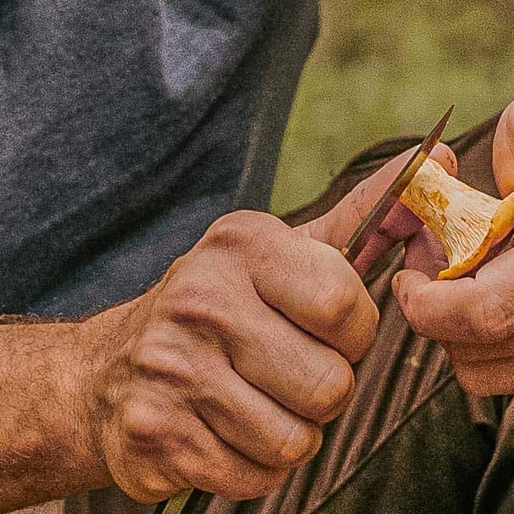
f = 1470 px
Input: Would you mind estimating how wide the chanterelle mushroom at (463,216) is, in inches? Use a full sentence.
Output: The chanterelle mushroom at (463,216) measures 1.5 in across.
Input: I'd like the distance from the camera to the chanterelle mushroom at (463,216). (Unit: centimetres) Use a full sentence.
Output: The distance between the lens and the chanterelle mushroom at (463,216) is 48.3 cm.
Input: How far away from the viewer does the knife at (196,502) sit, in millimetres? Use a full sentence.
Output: The range from the camera to the knife at (196,502) is 487 mm.
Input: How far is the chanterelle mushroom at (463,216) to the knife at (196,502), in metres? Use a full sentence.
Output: The Euclidean distance from the chanterelle mushroom at (463,216) to the knife at (196,502) measures 0.130 m.
